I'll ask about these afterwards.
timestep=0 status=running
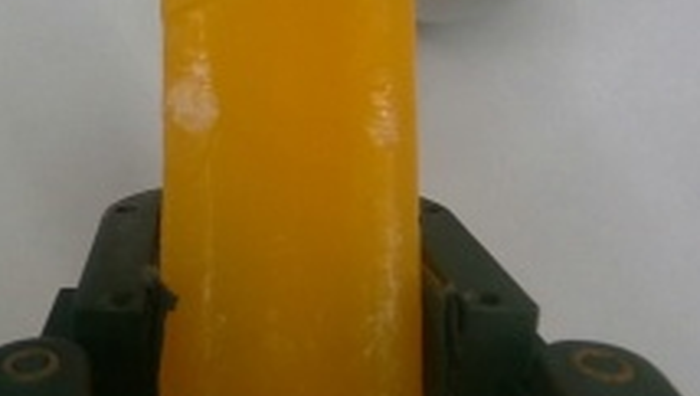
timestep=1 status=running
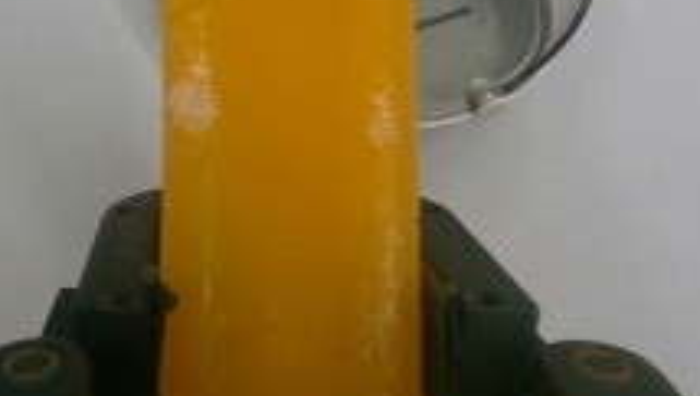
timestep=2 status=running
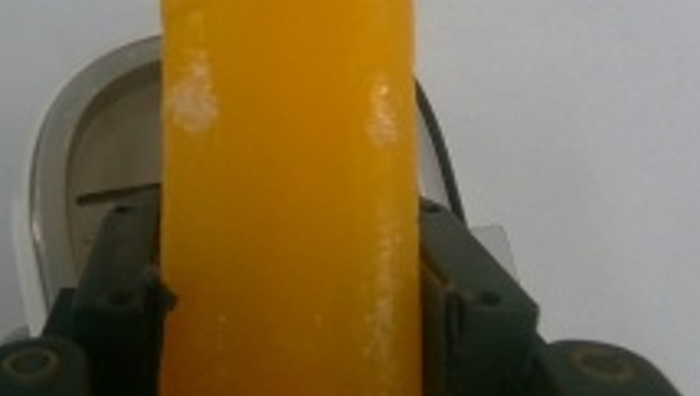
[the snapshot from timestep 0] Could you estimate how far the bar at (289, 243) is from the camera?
7.9 centimeters.
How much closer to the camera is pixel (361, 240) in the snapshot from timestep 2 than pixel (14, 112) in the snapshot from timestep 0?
12.4 centimeters.
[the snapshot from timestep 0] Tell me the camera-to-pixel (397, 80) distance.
8.3 centimeters.
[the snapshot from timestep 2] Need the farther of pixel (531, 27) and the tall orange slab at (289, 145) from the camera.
Pixel (531, 27).
